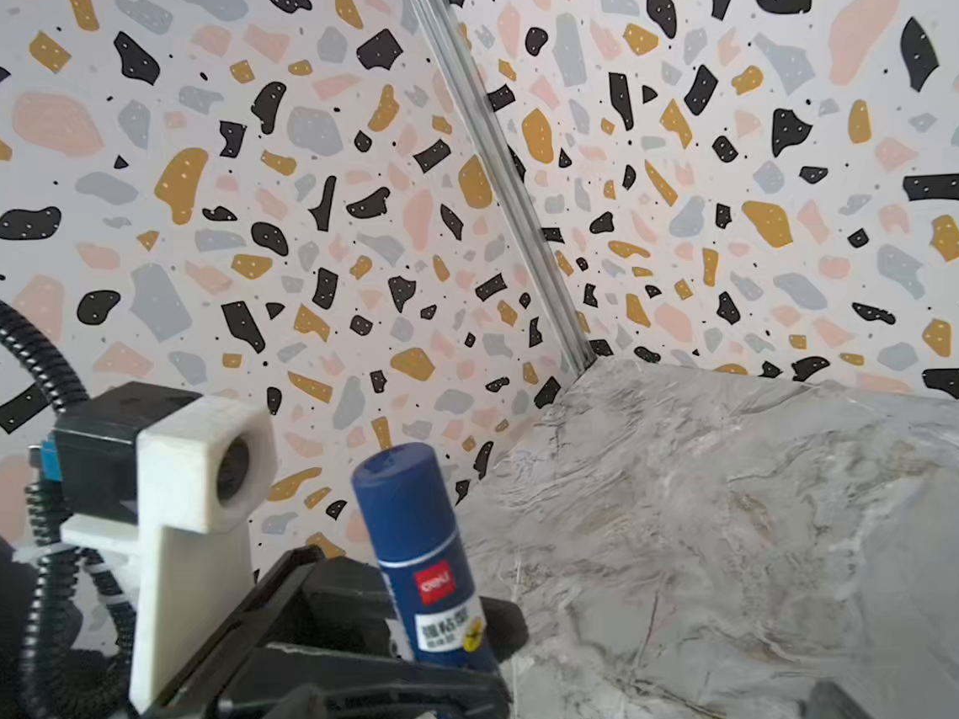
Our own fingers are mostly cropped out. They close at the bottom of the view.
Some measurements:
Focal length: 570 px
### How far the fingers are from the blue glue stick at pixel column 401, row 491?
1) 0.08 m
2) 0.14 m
1)

